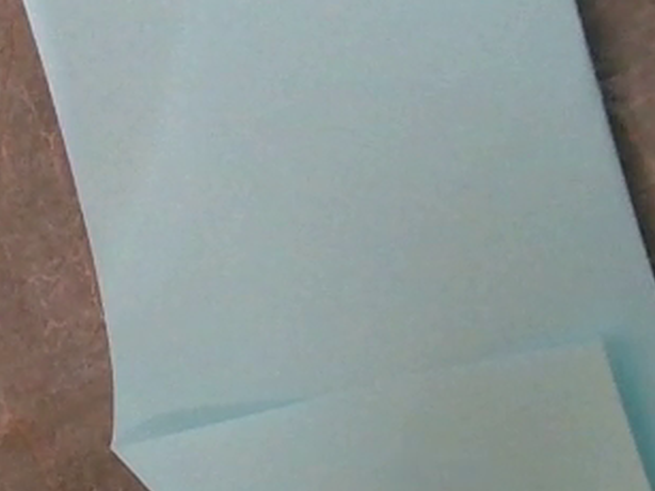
From the viewpoint of this photo, the surface at 280,122 is 4.5 in away.
Of the surface at 525,43 and the surface at 150,186, the one with the larger depth is the surface at 150,186.
Of the surface at 617,474 and the surface at 378,120, the more distant from the viewpoint is the surface at 378,120.
The surface at 43,299 lies at roughly 6.4 in from the camera.
In this image, the depth of the surface at 92,442 is roughly 6.1 in.
The distance of the surface at 617,474 from the surface at 378,120 is about 1.9 in.
distance from the surface at 92,442 to the surface at 525,43 is roughly 4.3 in
